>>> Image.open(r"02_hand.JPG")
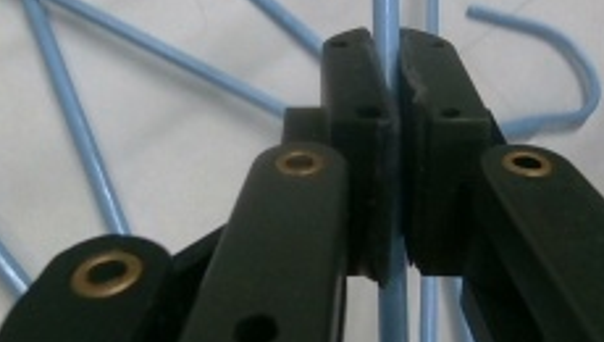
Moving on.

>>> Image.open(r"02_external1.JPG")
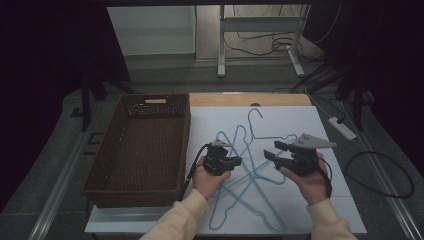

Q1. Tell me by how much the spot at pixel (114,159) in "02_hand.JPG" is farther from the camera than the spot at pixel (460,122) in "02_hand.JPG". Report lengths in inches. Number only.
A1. 3.0

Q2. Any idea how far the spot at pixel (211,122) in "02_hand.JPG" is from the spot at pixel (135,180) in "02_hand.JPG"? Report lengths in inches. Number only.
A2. 1.1

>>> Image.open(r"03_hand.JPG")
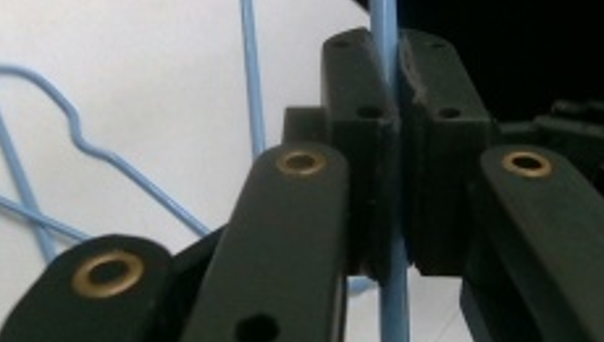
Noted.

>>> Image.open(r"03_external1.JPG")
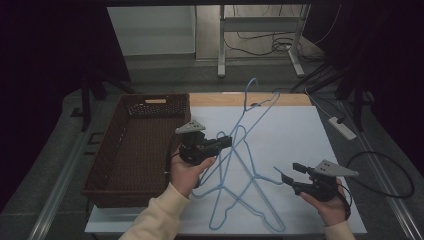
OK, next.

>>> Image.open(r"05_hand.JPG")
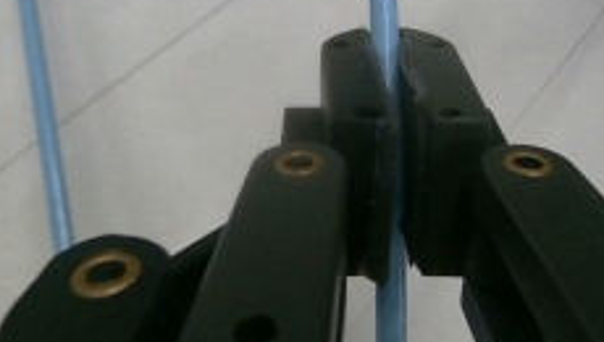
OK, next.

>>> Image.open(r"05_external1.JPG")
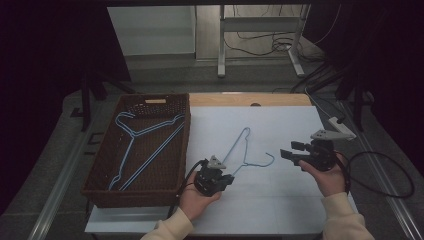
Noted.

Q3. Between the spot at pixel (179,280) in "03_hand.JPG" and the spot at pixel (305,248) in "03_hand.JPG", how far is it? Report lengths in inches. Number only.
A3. 0.6

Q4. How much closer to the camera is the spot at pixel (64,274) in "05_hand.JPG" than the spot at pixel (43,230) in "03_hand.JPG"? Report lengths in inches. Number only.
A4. 8.7

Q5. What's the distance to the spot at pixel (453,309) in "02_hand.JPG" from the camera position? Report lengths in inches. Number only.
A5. 6.8

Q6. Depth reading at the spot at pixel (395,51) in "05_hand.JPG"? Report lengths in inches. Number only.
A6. 4.3

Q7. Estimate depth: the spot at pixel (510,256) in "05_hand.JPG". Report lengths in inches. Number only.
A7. 2.7

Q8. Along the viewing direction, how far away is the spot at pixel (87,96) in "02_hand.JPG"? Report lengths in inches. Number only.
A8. 6.5

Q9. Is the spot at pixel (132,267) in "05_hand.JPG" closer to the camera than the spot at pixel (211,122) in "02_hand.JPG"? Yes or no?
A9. yes

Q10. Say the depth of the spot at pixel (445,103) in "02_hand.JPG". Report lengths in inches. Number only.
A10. 3.4

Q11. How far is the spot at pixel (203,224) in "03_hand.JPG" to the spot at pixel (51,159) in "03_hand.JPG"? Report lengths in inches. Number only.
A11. 3.5

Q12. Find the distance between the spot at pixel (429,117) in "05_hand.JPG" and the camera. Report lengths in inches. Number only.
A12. 3.3

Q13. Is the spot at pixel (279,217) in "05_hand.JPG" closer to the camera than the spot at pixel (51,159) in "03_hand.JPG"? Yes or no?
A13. yes

